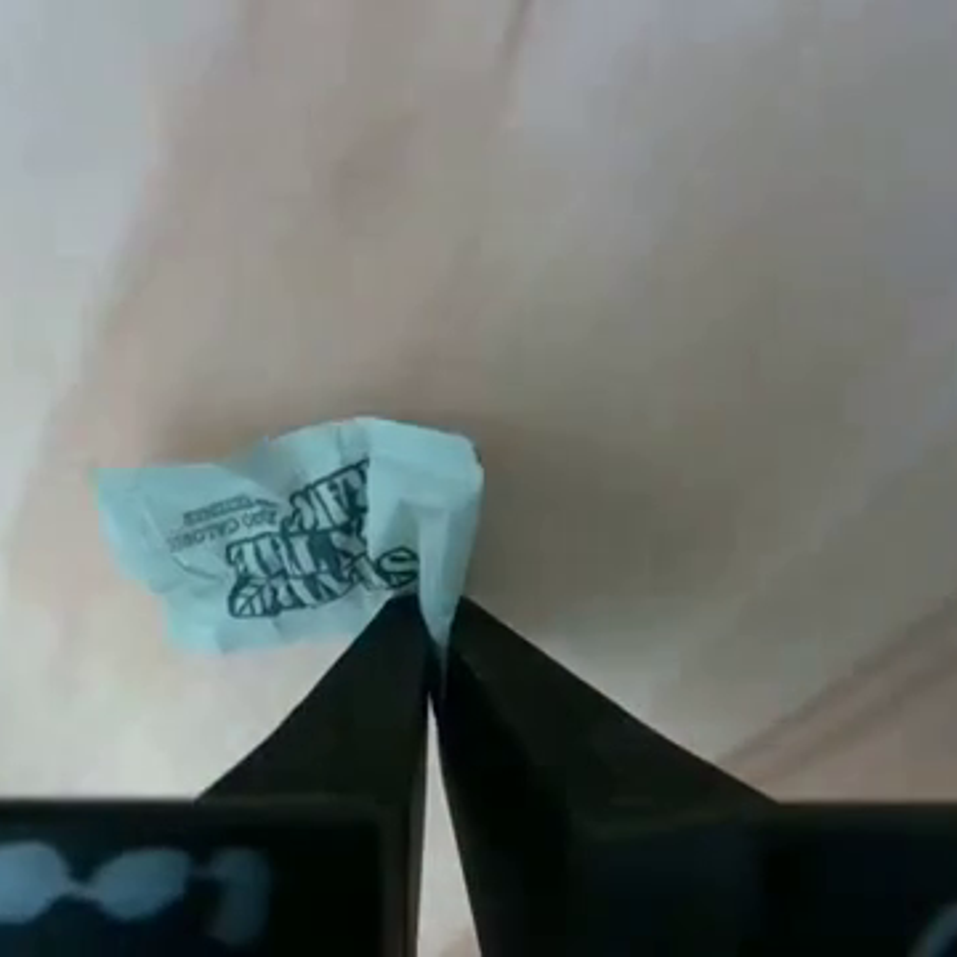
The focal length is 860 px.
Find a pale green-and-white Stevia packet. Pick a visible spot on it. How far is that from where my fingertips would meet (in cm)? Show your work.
Where the fingertips would meet: at (439, 637), depth ≈ 11.0 cm
Pale green-and-white Stevia packet: at (280, 535), depth ≈ 11.5 cm
Forward = object depth - fingertip depth = 11.5 - 11.0 = 0.5 cm
Right of the fingertips ≈ -2.1 cm
Down from the fingertips ≈ -1.3 cm
Distance = √(forward² + right² + down²) = √(0.5² + (-2.1)² + (-1.3)²) = 2.5 cm
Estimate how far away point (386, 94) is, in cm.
9.1
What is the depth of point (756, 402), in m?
0.088
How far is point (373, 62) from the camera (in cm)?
9.0
